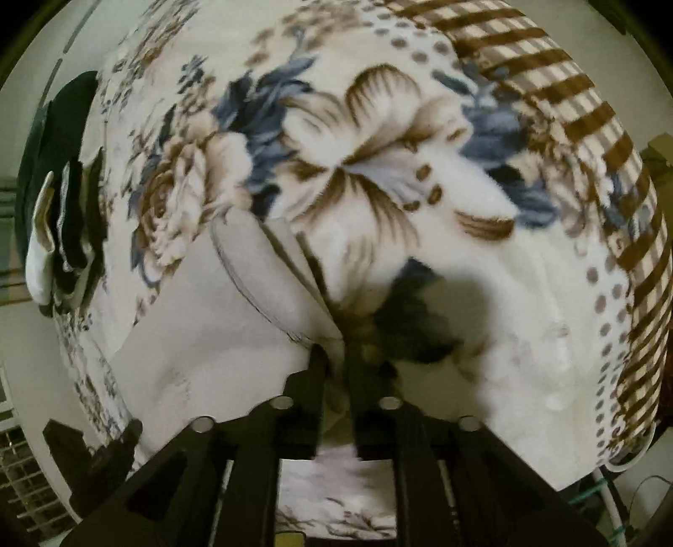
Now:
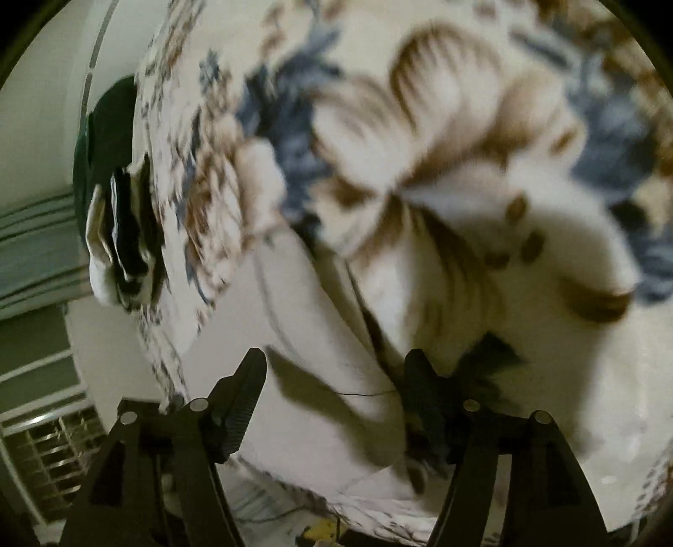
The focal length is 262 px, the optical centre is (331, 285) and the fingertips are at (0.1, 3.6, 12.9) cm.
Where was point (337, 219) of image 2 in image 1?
[294, 187]
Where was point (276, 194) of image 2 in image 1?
[242, 174]
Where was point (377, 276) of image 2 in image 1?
[323, 226]
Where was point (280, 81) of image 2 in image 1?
[261, 89]
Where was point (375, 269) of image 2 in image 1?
[321, 221]
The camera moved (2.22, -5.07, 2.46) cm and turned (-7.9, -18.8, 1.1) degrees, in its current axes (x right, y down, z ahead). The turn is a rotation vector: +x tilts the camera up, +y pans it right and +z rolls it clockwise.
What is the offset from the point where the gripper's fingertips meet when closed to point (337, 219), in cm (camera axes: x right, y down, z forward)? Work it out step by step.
Match in image 1: (294, 187)
Lens distortion: too large to triangulate
Depth ≈ 12.2 cm
Right of the camera = (x − centre x) × depth / focal length = (337 − 331) × 12.2 / 262 = 0.3 cm
Down from the camera = (y − centre y) × depth / focal length = (219 − 285) × 12.2 / 262 = -3.1 cm
Offset = (right, down, depth) − fingertips = (0.3, -3.1, 12.2) − (0.1, 3.6, 12.9) = (0.2, -6.7, -0.7) cm
Between the fingers? no
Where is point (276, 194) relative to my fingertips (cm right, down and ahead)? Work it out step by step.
Match in image 1: (242, 174)
Lens distortion: too large to triangulate
Depth ≈ 14.6 cm
Right of the camera ≈ -3.2 cm
Down from the camera ≈ -5.4 cm
Offset = (right, down, depth) − fingertips = (-3.2, -5.4, 14.6) − (0.1, 3.6, 12.9) = (-3.3, -9.0, 1.7) cm
Between the fingers? no
